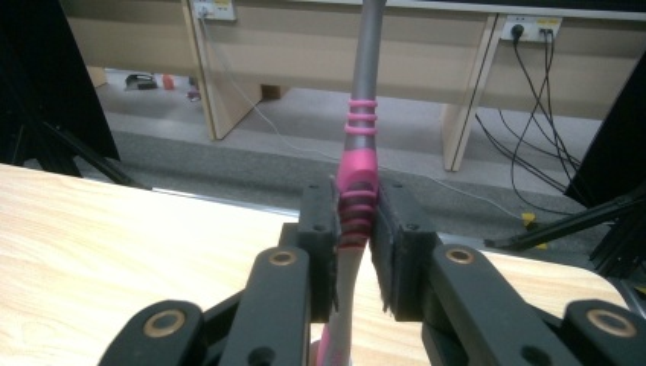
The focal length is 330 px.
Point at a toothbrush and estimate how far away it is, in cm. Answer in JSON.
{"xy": [357, 180], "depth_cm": 9.5}
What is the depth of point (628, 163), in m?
0.96
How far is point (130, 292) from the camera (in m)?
0.28
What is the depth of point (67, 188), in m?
0.39
